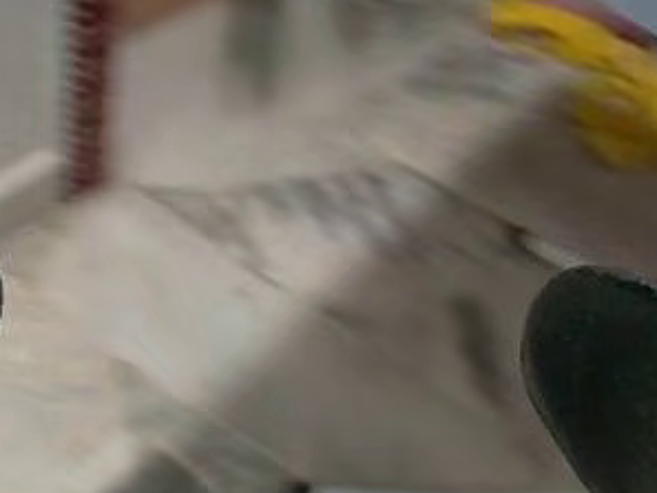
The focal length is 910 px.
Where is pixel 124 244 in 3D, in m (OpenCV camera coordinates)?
(-0.236, -0.003, 1.021)

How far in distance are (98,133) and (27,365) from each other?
0.902ft

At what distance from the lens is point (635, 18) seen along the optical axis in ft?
0.99

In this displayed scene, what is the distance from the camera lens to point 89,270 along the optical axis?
98.8 cm

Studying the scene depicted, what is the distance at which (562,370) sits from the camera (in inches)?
4.04

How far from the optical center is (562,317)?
10.3cm

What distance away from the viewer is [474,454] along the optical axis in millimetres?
967

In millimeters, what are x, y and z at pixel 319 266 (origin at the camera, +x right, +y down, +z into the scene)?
(-12, 22, 1068)

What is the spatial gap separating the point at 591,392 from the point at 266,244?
38.53 inches

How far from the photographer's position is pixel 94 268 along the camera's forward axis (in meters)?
0.99

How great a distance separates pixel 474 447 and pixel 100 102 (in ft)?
1.79

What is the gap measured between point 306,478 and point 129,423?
186 millimetres

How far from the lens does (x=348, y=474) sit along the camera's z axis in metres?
0.92

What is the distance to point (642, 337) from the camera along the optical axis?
8.9 cm

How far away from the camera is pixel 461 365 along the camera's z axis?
1030mm

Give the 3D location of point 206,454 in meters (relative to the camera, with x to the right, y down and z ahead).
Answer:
(-0.123, 0.208, 0.896)

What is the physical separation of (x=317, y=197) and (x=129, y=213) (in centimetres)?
24.0
